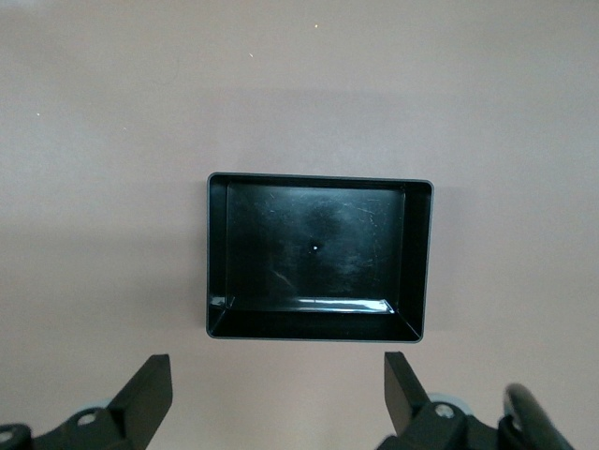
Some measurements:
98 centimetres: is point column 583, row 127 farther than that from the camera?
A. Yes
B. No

B

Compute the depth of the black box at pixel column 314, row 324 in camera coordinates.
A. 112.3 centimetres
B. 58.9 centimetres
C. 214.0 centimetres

B

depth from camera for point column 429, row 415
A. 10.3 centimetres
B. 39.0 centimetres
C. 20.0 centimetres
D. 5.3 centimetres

A

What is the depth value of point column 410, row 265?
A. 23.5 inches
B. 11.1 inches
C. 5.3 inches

A

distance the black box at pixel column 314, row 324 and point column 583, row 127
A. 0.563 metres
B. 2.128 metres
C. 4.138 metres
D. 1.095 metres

A

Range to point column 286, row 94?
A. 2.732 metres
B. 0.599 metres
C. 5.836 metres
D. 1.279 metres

B

